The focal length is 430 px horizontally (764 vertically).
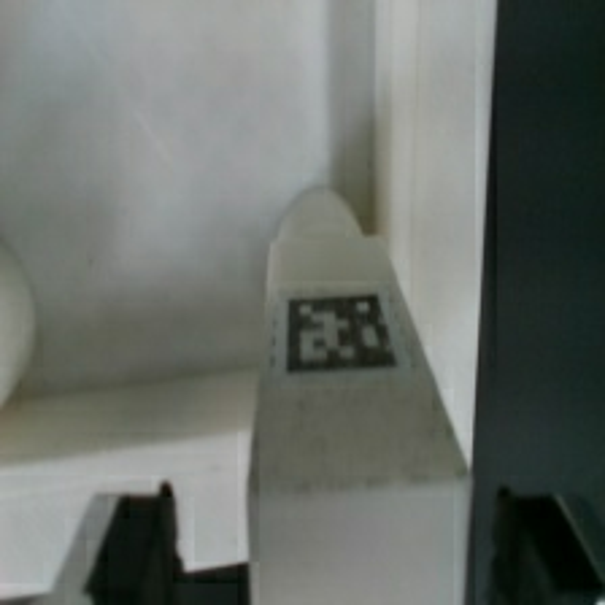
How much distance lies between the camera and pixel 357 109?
13.9cm

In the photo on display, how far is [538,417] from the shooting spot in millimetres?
167

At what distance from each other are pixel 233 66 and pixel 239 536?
0.277ft

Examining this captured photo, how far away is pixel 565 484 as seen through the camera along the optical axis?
0.17m

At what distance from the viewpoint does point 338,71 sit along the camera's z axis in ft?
0.45

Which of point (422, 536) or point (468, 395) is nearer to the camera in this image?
point (422, 536)

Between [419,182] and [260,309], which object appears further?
[260,309]

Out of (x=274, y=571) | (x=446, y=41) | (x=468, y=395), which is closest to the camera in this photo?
(x=274, y=571)

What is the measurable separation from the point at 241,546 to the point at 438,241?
0.08 m

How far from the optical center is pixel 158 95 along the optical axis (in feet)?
0.44

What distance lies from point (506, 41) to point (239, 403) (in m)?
0.11

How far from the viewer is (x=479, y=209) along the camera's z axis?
0.12 metres

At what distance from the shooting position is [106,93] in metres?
0.13

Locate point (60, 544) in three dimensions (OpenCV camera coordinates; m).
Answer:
(-0.078, 0.044, 0.136)

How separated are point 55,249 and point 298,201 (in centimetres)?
8.1

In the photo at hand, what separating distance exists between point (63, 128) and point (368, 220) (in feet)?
0.33

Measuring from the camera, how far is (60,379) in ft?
0.49

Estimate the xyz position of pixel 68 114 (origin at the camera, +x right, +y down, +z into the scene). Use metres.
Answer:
(-0.075, -0.032, 0.134)

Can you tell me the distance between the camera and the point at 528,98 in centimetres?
14.3

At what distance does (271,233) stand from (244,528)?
5.5 centimetres

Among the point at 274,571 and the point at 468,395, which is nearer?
the point at 274,571

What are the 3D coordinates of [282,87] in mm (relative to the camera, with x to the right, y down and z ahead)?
(-8, -38, 136)

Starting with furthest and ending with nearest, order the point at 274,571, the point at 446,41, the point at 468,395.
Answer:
the point at 468,395, the point at 446,41, the point at 274,571
